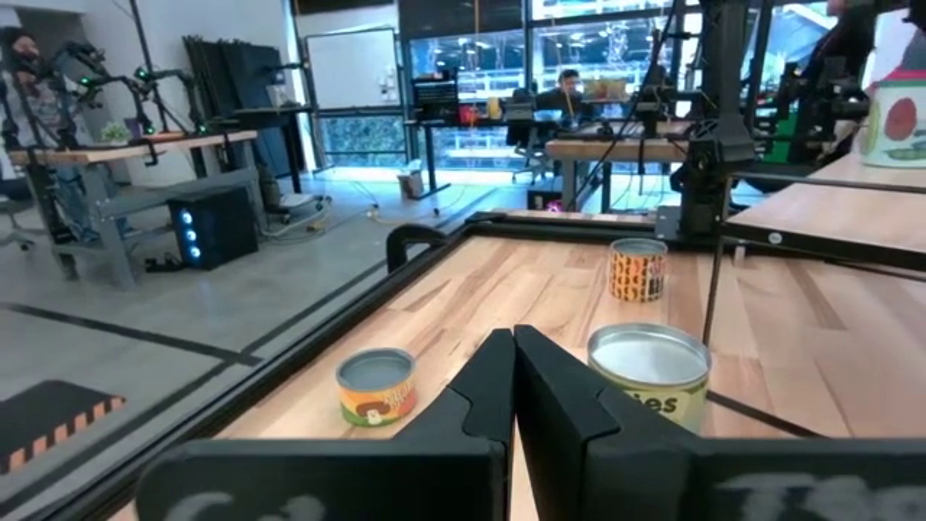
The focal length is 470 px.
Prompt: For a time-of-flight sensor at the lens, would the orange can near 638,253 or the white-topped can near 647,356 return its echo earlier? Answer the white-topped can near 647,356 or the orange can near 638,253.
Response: the white-topped can

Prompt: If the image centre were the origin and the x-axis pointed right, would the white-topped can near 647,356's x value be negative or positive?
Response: positive

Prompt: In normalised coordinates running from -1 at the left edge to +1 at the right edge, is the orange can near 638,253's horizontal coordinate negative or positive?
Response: positive

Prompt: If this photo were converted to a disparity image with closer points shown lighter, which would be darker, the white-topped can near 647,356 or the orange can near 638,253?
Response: the orange can

